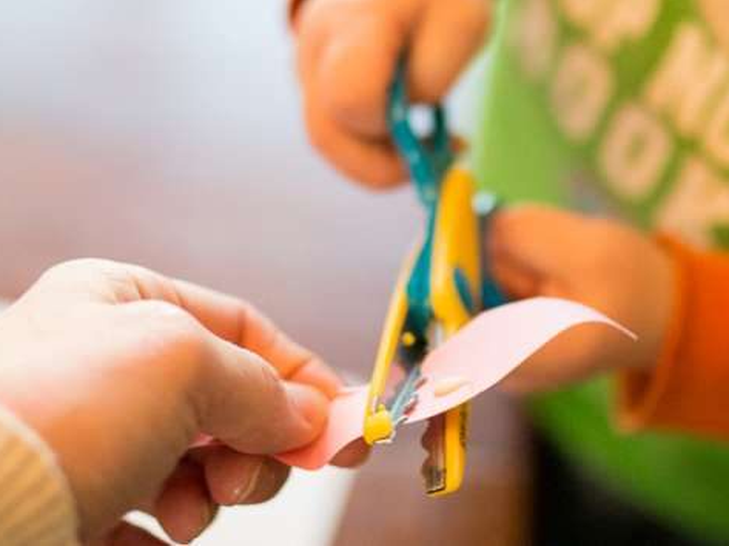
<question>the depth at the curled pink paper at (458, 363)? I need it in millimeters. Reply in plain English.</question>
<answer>From where the picture was taken, the curled pink paper at (458, 363) is about 433 millimeters away.</answer>
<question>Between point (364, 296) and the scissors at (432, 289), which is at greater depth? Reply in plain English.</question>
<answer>Between point (364, 296) and the scissors at (432, 289), the more distant from the lens is point (364, 296).</answer>
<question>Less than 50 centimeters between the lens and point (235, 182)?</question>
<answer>no</answer>
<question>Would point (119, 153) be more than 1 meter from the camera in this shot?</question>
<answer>no</answer>
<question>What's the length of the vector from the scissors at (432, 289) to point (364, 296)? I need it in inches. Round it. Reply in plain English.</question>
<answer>Point (364, 296) lies at a distance from the scissors at (432, 289) of about 8 inches.</answer>
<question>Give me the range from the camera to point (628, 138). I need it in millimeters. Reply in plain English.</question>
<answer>The estimated depth of point (628, 138) from the camera is 641 millimeters.</answer>
